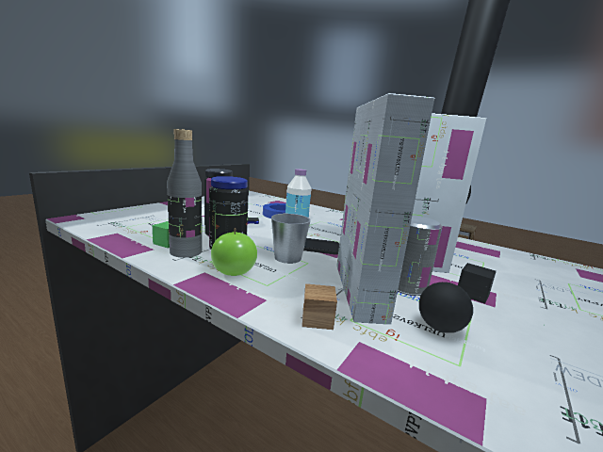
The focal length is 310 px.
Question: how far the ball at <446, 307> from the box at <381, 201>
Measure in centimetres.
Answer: 15.7

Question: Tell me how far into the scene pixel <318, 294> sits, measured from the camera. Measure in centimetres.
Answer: 40.3

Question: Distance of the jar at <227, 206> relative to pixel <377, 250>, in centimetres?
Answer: 30.5

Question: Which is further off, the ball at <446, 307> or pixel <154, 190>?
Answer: pixel <154, 190>

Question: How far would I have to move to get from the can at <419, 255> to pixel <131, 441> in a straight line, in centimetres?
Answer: 108.7

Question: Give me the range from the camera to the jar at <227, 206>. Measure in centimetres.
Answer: 57.2

